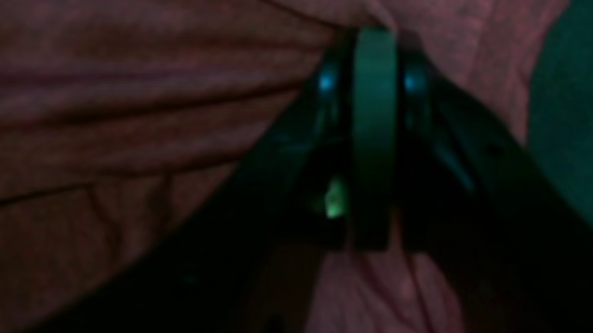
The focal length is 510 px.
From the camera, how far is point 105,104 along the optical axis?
129 millimetres

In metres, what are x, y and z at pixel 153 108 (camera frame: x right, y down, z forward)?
(-0.034, -0.015, 0.130)

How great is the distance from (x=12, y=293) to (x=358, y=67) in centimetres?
10.7

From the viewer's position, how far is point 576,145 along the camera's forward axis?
0.133 meters

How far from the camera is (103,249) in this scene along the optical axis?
14.0 centimetres

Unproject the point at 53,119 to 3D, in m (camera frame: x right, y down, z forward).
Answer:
(-0.056, -0.012, 0.132)

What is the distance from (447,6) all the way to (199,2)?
5.9cm

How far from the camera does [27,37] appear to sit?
128 mm

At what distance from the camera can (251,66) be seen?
0.126 metres

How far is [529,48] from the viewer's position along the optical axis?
0.127m

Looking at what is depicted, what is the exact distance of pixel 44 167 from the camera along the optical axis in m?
0.135

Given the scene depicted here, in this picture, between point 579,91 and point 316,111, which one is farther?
point 579,91

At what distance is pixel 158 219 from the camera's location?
136 mm

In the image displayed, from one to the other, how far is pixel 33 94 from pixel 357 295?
0.092 meters

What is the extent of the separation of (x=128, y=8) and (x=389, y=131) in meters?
0.073

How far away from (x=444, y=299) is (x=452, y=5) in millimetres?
75

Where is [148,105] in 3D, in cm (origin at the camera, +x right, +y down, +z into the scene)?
(-3.4, -1.5, 12.9)

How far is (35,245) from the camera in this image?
0.141 metres

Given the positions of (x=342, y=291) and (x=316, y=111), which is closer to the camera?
(x=316, y=111)

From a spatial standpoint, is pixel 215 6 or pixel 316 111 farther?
pixel 215 6

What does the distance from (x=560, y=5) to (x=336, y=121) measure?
0.081m
